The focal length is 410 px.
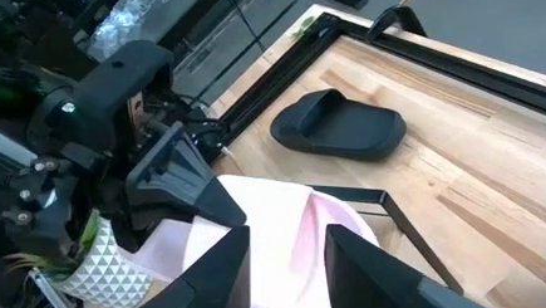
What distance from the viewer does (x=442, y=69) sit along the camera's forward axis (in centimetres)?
58.2

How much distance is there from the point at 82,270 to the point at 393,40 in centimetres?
61.7

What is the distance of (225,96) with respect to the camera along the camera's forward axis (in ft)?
3.092

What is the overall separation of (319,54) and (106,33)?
782 millimetres

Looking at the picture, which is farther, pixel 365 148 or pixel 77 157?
pixel 365 148

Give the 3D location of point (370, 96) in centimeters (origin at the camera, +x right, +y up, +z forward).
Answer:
(15.1, 8.9, 64.5)

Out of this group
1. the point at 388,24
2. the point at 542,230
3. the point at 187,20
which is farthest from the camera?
the point at 187,20

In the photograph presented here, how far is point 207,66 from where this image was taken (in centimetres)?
336.5

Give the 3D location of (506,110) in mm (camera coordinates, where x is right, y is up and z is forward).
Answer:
(271, 51, 486)

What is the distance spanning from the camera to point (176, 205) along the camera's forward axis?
0.878 ft

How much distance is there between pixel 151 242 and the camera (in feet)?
0.975

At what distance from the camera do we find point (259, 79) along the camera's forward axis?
0.876m

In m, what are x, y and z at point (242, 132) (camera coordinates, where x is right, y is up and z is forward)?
(-0.061, 0.042, 0.814)

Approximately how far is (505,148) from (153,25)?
3.322 ft

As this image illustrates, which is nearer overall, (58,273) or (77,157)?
(77,157)

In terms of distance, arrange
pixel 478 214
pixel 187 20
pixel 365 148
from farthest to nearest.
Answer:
pixel 187 20, pixel 365 148, pixel 478 214

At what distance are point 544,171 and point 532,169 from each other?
1.1 cm

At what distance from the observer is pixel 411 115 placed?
57.2cm

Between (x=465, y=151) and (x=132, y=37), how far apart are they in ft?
3.410

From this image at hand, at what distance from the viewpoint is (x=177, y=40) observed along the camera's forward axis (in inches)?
43.69

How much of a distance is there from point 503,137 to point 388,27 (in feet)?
1.004

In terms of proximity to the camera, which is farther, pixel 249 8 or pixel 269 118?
pixel 249 8

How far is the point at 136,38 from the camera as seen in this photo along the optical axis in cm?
120.5
